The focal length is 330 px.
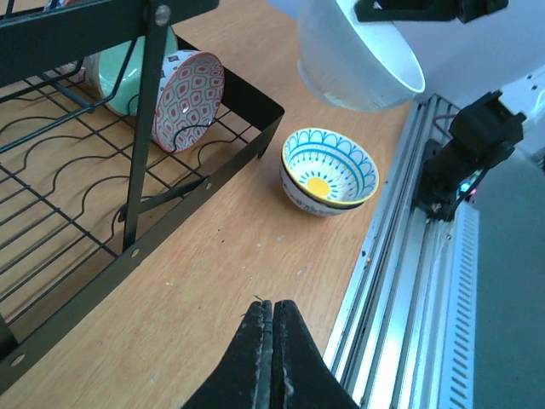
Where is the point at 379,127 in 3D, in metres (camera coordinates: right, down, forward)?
(0.202, -0.137, 0.613)

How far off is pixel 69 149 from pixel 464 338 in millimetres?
503

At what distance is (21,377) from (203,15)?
61.7 cm

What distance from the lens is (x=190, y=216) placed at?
339 mm

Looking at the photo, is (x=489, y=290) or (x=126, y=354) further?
(x=489, y=290)

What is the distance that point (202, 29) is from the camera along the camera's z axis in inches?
23.41

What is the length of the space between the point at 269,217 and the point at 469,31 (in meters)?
0.61

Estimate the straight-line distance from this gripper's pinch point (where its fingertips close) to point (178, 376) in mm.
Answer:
222

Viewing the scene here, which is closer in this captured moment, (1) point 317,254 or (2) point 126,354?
(2) point 126,354

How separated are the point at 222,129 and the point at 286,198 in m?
0.13

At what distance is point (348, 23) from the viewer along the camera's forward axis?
0.22 metres

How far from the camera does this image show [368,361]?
33.9cm

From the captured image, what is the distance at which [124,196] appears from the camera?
0.35 meters

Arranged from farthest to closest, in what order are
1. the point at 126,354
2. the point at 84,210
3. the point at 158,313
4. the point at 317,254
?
the point at 317,254, the point at 84,210, the point at 158,313, the point at 126,354

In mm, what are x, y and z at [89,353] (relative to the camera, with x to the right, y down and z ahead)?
(-142, 119, 260)

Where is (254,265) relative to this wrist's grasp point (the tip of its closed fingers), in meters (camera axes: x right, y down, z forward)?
(-0.017, 0.034, 0.262)

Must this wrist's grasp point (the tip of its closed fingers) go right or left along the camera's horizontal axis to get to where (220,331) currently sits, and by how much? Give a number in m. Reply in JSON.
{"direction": "left", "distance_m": 0.045}

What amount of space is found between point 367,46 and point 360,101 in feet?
0.14

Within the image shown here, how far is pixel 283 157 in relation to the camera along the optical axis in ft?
1.23

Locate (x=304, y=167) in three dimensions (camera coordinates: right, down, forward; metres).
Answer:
(0.046, -0.045, 0.438)

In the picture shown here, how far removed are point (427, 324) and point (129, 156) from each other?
39.6 centimetres

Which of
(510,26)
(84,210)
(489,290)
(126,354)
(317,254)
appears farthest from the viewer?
(510,26)

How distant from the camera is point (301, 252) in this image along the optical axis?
15.26 inches

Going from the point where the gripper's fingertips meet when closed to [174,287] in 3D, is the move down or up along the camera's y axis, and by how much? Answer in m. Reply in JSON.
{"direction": "down", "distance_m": 0.047}

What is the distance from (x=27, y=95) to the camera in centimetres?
37.9

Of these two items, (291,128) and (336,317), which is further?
(291,128)

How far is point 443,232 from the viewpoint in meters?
0.50
